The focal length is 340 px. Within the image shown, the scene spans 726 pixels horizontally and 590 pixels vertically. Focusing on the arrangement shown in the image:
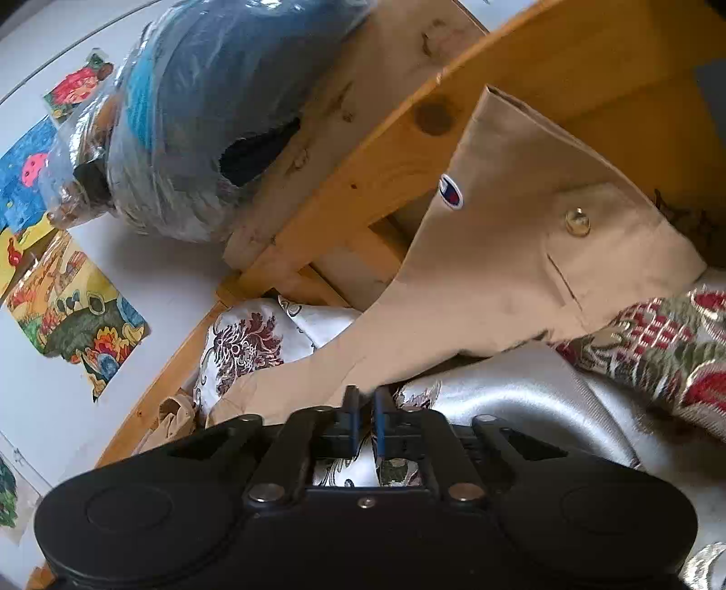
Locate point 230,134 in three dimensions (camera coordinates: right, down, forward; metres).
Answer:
(-0.117, -0.152, 0.243)

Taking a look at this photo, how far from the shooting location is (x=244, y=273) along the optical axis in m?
0.617

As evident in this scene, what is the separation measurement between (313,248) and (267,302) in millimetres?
231

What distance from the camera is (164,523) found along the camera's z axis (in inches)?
1.62

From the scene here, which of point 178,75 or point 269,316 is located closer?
point 178,75

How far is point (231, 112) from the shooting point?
22.0cm

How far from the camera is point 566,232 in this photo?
16.2 centimetres

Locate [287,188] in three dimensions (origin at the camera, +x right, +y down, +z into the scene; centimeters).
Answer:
(-8.8, -13.9, 35.1)

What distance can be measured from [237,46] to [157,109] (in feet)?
0.463

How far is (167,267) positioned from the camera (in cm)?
69.2

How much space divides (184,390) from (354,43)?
2.271 feet

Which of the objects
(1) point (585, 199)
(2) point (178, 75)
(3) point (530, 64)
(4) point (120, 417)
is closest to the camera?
(3) point (530, 64)

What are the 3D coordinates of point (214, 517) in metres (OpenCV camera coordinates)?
(-0.026, 0.034, 0.046)

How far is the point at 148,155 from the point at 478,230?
370 mm

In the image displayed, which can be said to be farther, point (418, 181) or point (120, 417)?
point (120, 417)

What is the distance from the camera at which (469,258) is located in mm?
219

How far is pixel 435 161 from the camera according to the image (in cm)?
19.1

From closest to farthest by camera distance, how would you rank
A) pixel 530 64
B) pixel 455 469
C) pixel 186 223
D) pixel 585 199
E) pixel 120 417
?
pixel 455 469, pixel 530 64, pixel 585 199, pixel 186 223, pixel 120 417

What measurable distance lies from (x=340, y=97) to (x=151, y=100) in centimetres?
21.2

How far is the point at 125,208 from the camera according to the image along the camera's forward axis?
0.420 m

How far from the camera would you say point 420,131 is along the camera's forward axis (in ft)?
0.582

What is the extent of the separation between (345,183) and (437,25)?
141 millimetres

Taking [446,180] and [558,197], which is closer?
[558,197]
